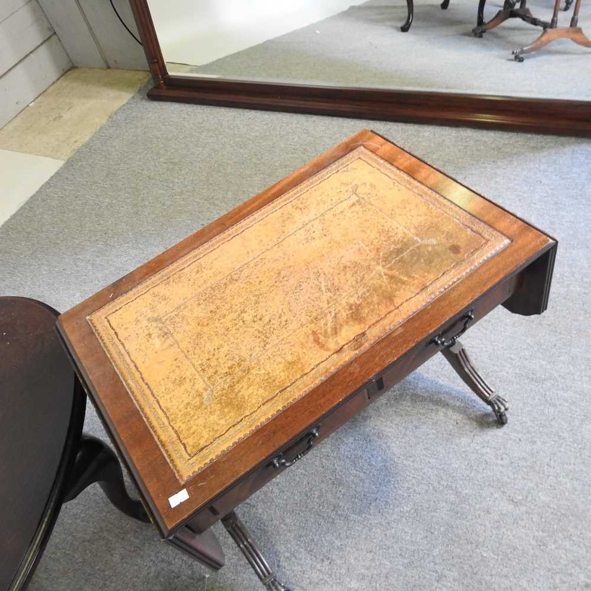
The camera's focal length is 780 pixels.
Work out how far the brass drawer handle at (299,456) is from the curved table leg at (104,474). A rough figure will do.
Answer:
They're about 0.4 m apart.
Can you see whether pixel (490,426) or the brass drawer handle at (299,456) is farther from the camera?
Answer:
Pixel (490,426), I'd say.
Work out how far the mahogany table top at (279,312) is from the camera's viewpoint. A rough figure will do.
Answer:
I'd estimate 1.4 m.
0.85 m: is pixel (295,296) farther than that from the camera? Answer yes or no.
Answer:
yes
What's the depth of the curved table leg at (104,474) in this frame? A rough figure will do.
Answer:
It's about 1.4 m away.
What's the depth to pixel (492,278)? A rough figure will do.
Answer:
I'd say 1.3 m.
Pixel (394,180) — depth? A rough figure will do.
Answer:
I'd say 1.5 m.
